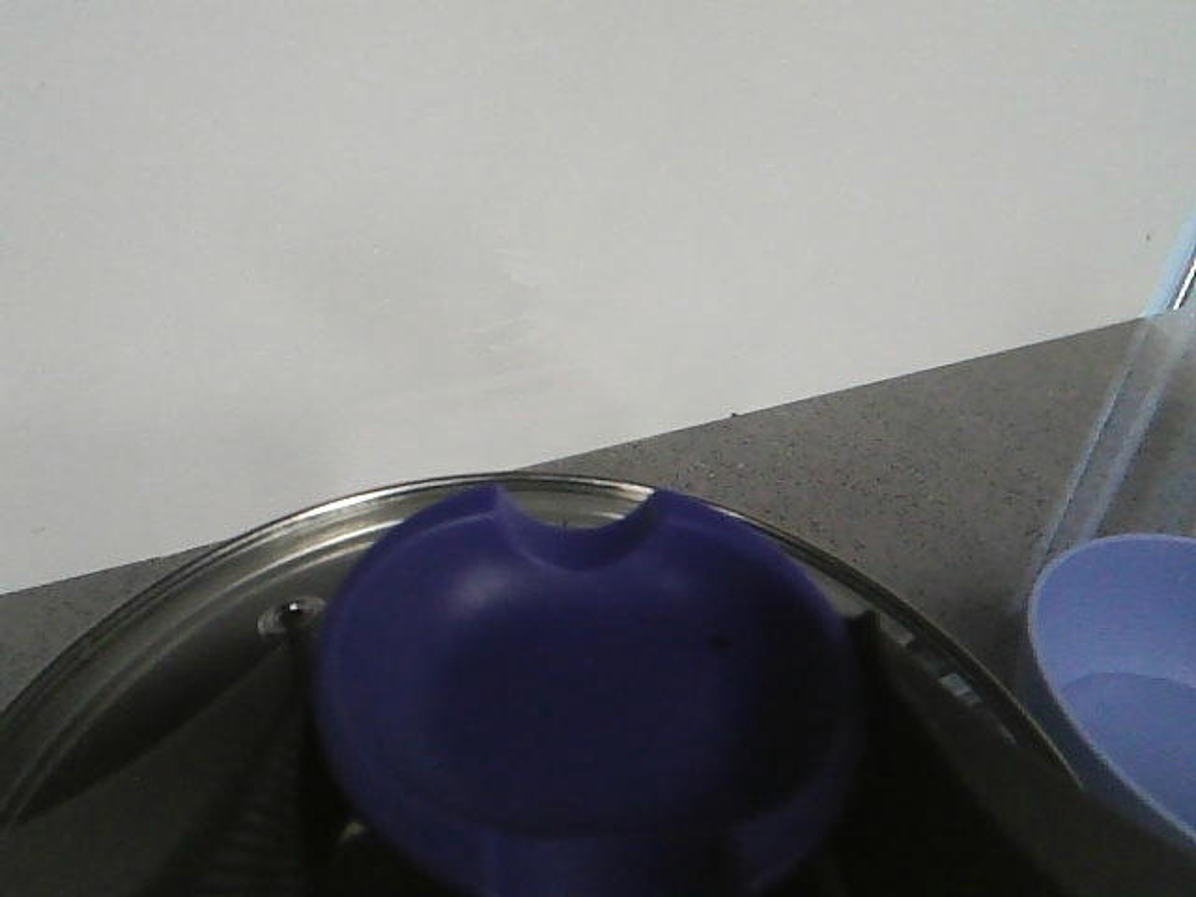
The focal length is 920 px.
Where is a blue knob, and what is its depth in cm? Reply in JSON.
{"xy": [604, 711], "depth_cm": 10.7}
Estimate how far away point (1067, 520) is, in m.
0.466
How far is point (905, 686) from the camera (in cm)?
10.1
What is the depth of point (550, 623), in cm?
11.5
